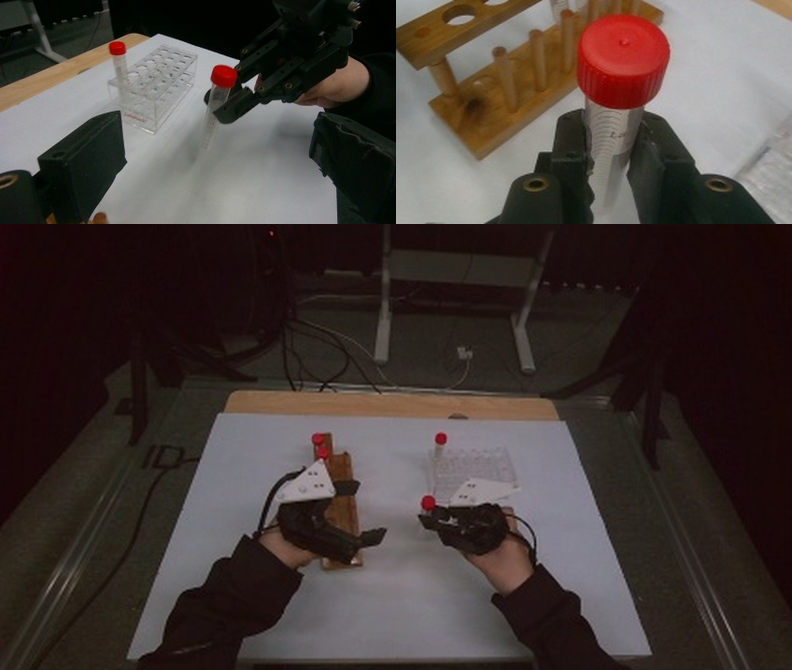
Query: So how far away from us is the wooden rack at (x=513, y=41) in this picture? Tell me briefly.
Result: 0.318 m from the camera.
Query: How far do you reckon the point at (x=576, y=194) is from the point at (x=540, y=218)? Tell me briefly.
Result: Estimated: 0.018 m.
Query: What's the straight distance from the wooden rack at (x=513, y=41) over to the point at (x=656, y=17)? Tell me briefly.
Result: Just about 0.151 m.
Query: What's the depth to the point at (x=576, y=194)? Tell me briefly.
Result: Roughly 0.076 m from the viewpoint.
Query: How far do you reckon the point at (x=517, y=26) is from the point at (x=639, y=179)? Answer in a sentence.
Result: It's about 0.286 m.
